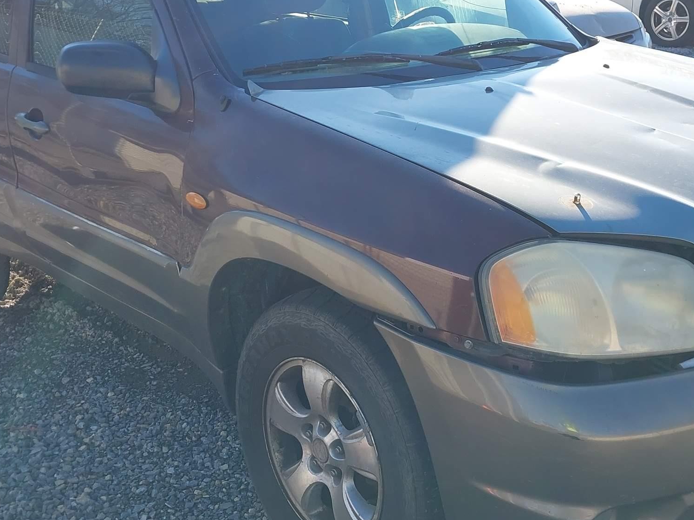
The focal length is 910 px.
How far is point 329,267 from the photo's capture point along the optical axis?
7.28 feet

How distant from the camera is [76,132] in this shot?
3.08 meters

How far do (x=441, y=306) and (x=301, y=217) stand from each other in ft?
1.54

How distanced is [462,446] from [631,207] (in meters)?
0.65

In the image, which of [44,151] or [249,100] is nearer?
[249,100]

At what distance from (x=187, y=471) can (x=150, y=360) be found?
2.93 ft

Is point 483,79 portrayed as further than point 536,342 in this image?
Yes

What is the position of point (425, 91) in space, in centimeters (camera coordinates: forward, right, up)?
(268, 23, 50)

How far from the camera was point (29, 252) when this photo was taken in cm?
367

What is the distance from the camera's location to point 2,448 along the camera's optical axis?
3.38m

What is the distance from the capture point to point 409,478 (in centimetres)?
215

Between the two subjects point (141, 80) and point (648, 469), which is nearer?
point (648, 469)

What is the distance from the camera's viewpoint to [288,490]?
8.63ft

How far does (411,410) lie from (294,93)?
997 millimetres

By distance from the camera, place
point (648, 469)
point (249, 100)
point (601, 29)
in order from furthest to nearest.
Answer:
point (601, 29), point (249, 100), point (648, 469)

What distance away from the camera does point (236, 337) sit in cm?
283

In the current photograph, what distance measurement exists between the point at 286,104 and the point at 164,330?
95 centimetres

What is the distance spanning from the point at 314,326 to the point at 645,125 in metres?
1.06

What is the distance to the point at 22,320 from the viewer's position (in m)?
4.43

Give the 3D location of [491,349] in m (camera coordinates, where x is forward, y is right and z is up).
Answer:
(1.98, 0.31, -0.19)

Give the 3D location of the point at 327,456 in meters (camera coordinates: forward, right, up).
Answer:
(2.45, -0.05, -0.52)

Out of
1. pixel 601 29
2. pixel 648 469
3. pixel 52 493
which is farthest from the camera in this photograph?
pixel 601 29

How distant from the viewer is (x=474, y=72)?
2.90 metres
